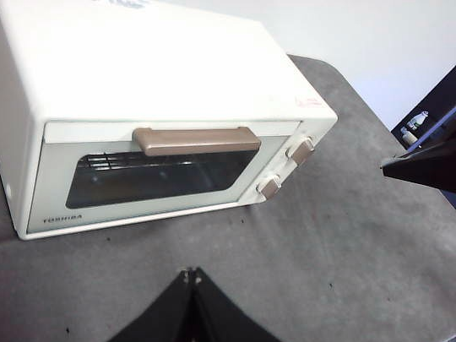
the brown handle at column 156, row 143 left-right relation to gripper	left
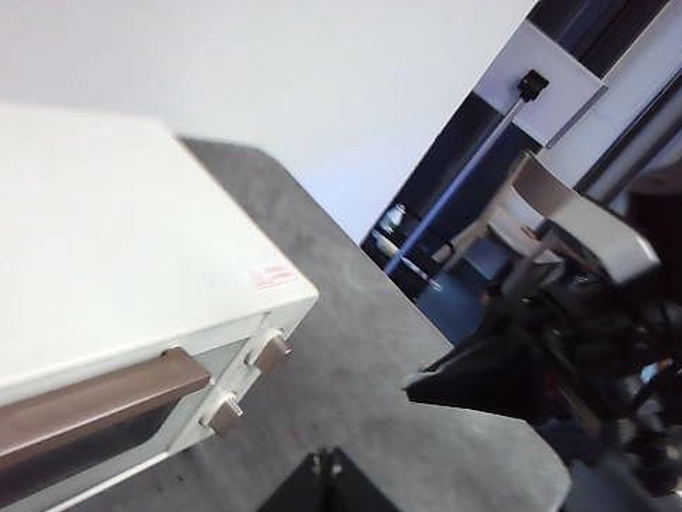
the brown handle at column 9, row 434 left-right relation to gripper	left
